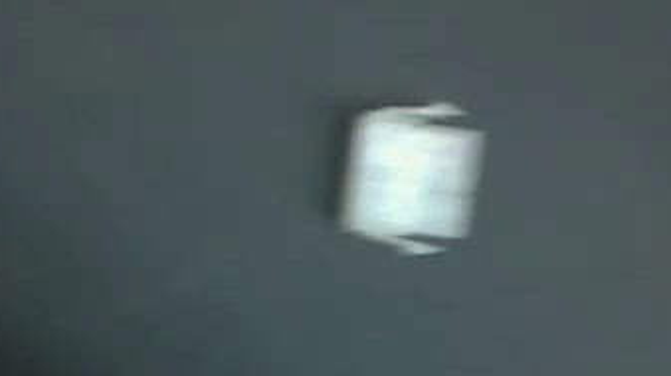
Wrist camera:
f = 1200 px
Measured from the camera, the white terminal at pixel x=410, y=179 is 25.1 cm away.
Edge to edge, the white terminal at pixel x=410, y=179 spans 3.0 cm.
